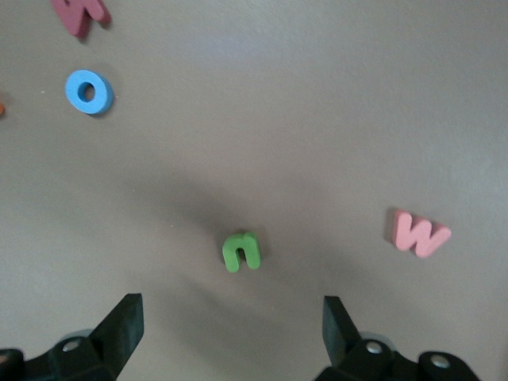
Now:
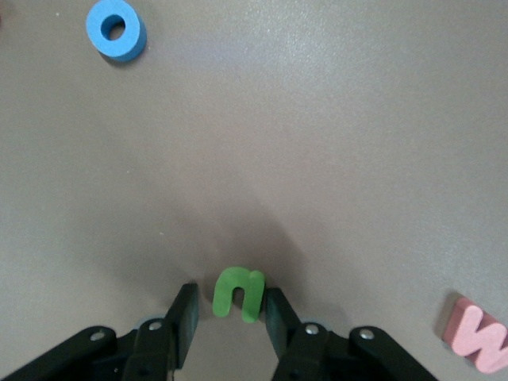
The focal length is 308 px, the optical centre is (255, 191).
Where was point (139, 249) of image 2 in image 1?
[161, 241]
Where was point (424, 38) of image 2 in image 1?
[317, 27]
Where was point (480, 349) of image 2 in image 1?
[416, 242]
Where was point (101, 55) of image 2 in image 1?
[85, 113]
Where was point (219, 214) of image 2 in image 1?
[208, 201]
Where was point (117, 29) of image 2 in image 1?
[90, 92]
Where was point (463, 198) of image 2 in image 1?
[379, 139]
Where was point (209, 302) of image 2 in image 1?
[223, 263]
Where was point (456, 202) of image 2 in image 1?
[375, 143]
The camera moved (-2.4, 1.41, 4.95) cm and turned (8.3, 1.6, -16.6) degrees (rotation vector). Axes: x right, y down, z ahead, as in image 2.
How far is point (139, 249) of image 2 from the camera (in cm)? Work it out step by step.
Same point in image 1: (161, 241)
Lens distortion: small
Corrected for the turn = (161, 241) rotated by (-8.3, -1.6, 16.6) degrees = (131, 256)
Parallax in x = 131 - 139 = -8 px, too small to triangulate
Depth by eye ~ 15.5 cm
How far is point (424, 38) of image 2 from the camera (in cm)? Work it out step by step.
Same point in image 1: (317, 27)
Lens distortion: small
Corrected for the turn = (317, 27) rotated by (-8.3, -1.6, 16.6) degrees = (340, 102)
Parallax in x = 340 - 424 = -84 px
Pixels from centre = 340 - 255 = 85 px
Depth = (focal length * move right - pixels from centre * move ahead) / parallax = (308 * (-2.4) - 85 * 4.95) / (-84) = (-739.2 - 420.75) / (-84) = -1159.95 / (-84) = 13.8 cm
